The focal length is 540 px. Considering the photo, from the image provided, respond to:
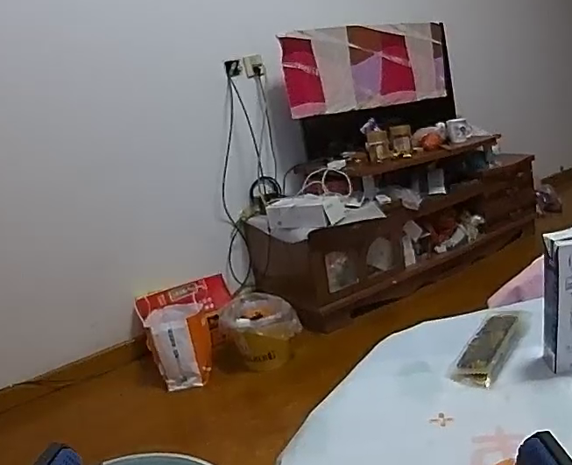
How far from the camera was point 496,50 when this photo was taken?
306.1 cm

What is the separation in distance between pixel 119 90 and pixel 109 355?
1034 millimetres

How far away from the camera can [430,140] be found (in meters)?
2.268

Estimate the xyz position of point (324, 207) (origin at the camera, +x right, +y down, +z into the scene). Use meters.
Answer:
(0.135, -0.087, 1.901)

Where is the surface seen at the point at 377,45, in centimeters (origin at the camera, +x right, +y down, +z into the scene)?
(41.2, -86.0, 234.4)

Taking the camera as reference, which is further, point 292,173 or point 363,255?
point 292,173

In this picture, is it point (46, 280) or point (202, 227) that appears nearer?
point (46, 280)

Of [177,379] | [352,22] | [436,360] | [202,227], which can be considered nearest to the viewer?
[436,360]

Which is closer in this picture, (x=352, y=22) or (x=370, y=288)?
(x=370, y=288)

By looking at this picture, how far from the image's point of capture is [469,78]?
293.2 centimetres

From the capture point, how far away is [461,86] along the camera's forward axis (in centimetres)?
290.6

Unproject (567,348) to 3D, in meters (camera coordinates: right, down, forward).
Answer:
(0.266, 0.104, 0.454)

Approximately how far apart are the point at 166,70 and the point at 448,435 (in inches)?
76.60

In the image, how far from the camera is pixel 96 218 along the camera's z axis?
1.991 m

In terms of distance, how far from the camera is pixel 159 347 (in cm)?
175.4

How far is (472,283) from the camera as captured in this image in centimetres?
220.1

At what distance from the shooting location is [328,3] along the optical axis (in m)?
2.405

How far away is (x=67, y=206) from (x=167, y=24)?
82.4cm

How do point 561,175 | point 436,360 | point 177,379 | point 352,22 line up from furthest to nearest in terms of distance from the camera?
point 561,175 → point 352,22 → point 177,379 → point 436,360

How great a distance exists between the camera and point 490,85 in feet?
9.992

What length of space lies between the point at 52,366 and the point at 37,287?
325 mm

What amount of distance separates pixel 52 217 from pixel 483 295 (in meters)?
1.711

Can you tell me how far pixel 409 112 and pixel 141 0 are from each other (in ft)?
4.310
